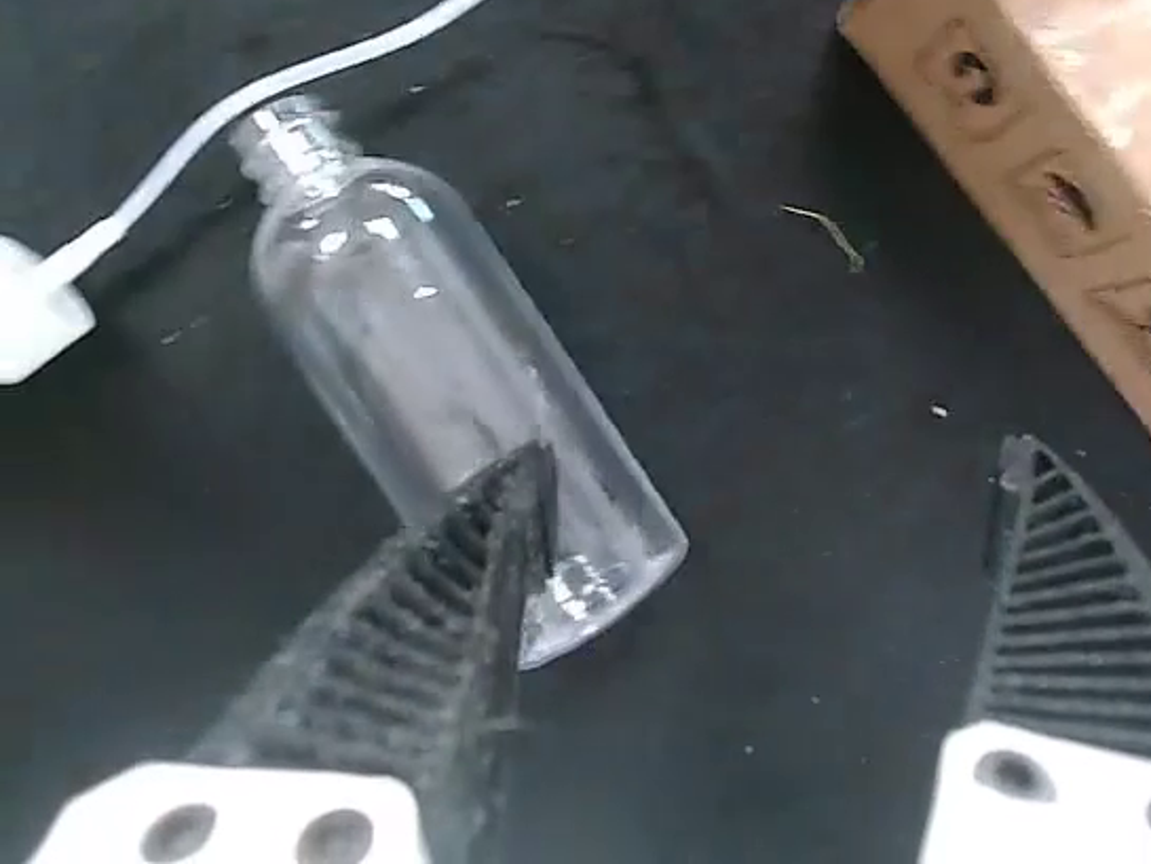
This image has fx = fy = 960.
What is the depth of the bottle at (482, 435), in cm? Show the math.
Actual size ≈ 12.6 cm
Opposite edges: (265, 108), (607, 624)
Apparent size = sqrt((607 - 265)^2 + (624 - 108)^2) = 619 px
Distance from the camera = focal length * actual size / apparent size = 960 * 12.6 / 619 = 19.5 cm
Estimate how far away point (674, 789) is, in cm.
20.5
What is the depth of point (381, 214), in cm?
17.9
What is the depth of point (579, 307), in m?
0.214
